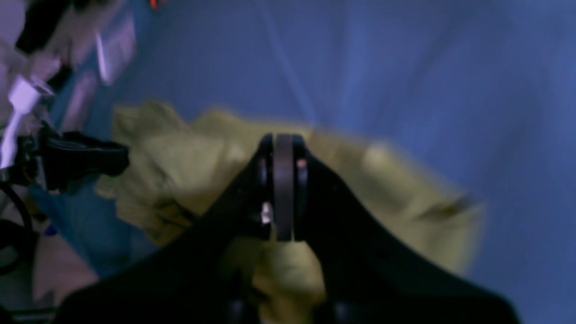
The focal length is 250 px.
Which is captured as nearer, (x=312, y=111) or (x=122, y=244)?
(x=312, y=111)

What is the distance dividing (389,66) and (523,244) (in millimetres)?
137

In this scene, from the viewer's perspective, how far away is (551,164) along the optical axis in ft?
0.433

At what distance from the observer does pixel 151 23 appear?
37.5 cm

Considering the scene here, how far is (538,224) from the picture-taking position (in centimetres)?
13.0

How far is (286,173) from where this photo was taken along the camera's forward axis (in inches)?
3.51

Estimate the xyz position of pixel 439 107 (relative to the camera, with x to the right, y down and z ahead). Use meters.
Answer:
(0.100, -0.036, 0.163)

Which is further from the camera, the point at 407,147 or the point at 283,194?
the point at 407,147

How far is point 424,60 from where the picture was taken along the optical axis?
0.569ft

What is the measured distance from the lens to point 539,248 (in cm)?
12.8

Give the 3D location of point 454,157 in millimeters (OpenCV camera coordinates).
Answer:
(103, -3, 153)

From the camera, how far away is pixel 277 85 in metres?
0.229

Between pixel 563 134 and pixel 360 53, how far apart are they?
13.5cm

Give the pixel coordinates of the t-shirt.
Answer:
(180, 162)

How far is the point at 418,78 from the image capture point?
17.3cm

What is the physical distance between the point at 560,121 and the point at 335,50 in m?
0.152

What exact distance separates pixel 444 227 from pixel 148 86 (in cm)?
36.6

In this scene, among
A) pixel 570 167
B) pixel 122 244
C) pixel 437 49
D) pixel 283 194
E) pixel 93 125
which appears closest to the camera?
pixel 283 194
